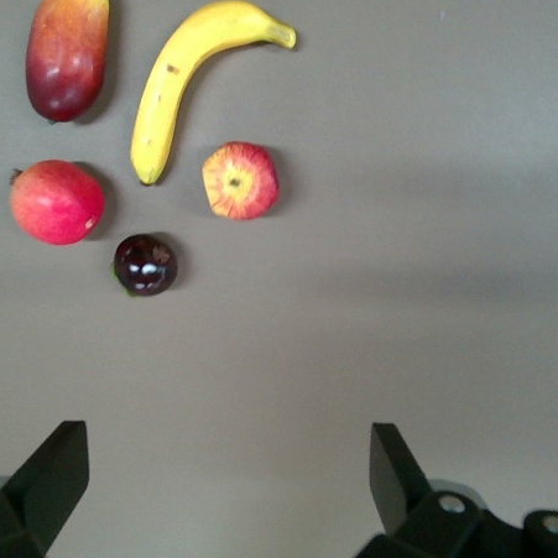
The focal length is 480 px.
Query: Is the gripper's right side, from the camera's view, the side facing the banana at pixel (183, 82)?
a: no b: yes
Result: a
Query: In top-left-origin pixel coordinates, is the y of the banana at pixel (183, 82) minus the y of the apple at pixel (240, 181) positive or negative?
a: positive b: negative
Result: b
Query: In OpenGL-style texture coordinates with v = 0 at the bottom of the image, which has the greater v, the banana at pixel (183, 82) or the apple at pixel (240, 181)?
a: the apple b: the banana
Result: b
